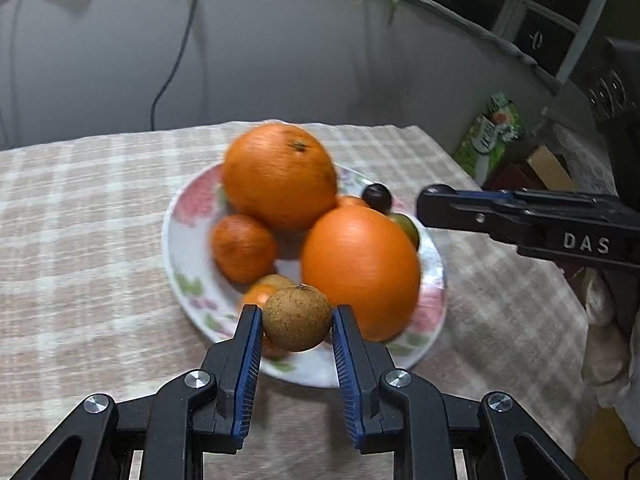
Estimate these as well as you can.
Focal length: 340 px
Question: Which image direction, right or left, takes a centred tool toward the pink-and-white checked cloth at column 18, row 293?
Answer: left

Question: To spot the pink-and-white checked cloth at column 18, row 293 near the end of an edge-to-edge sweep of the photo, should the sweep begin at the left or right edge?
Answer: right

